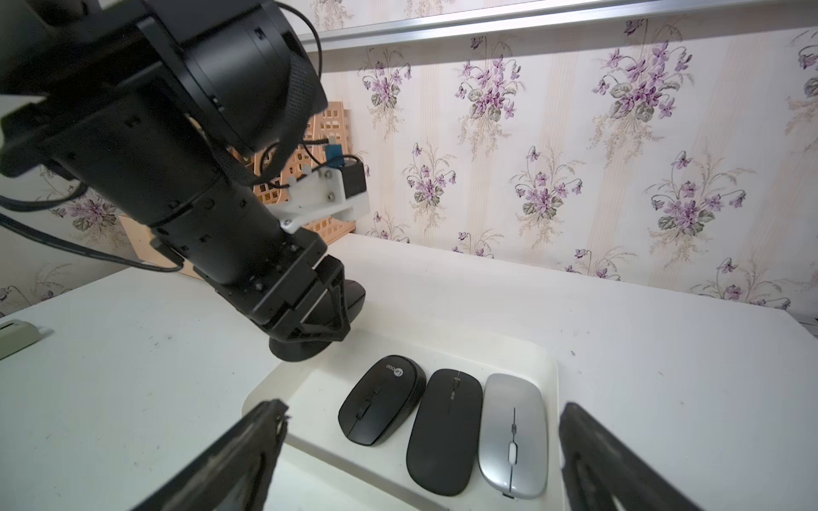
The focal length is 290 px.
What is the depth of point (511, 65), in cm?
50.3
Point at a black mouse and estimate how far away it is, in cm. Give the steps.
Location: (441, 451)
Opposite edges: (414, 423), (478, 440)
Size in the image = √((478 − 414)² + (440 − 423)²) = 66 px
True size ≈ 5.9 cm
Distance from the camera = focal length × true size ÷ size in the image = 290 × 5.9 ÷ 66 = 25.9 cm
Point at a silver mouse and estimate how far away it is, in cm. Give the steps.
Location: (512, 448)
Opposite edges: (479, 435), (547, 437)
Size in the image = √((547 − 479)² + (437 − 435)²) = 68 px
True size ≈ 6.2 cm
Distance from the camera = focal length × true size ÷ size in the image = 290 × 6.2 ÷ 68 = 26.4 cm
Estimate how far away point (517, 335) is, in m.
0.396
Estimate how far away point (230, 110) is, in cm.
15.0
